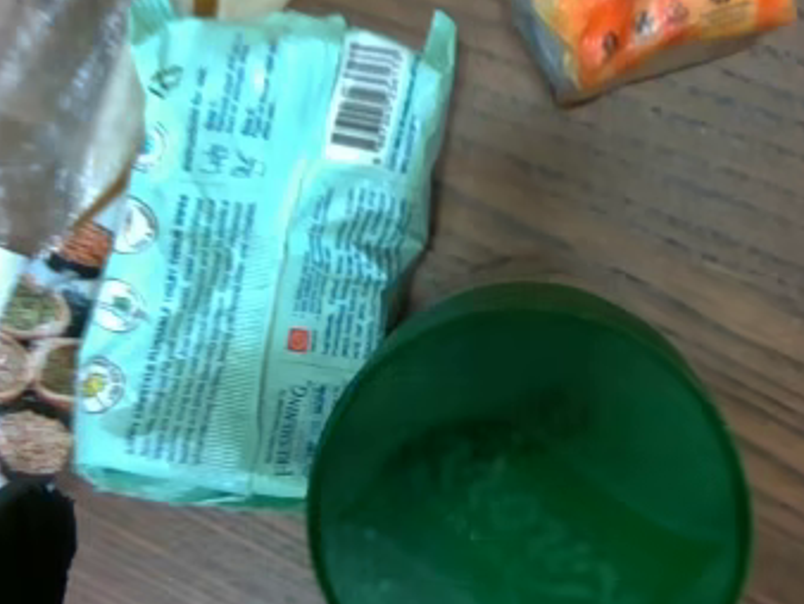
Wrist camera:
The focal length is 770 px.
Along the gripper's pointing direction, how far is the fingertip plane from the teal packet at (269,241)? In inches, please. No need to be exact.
Around 4 in.
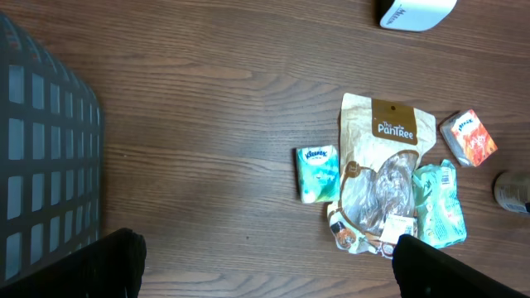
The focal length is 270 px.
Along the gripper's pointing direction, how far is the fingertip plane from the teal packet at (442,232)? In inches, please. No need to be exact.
Around 9 in.
